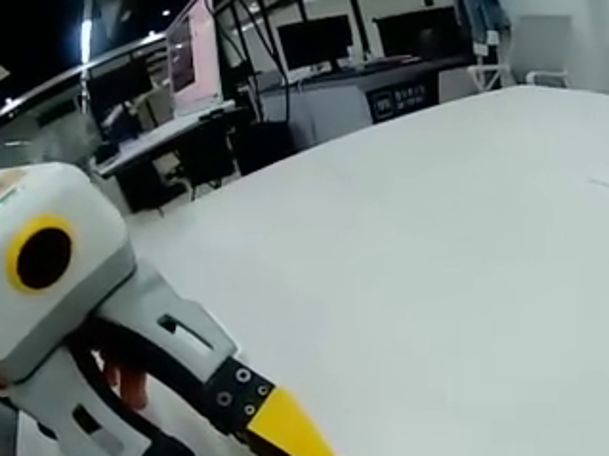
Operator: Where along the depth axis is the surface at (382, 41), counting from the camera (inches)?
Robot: The range from the camera to the surface at (382, 41) is 124.9 in.
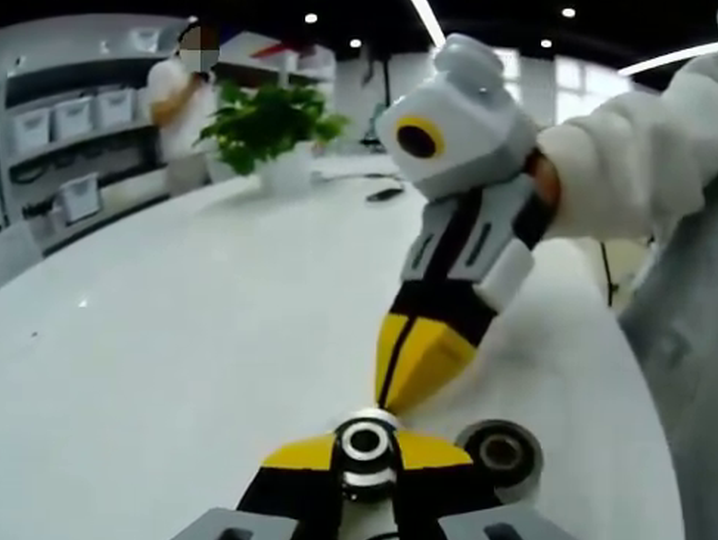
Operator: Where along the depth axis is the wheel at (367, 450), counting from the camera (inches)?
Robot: The range from the camera to the wheel at (367, 450) is 4.4 in.
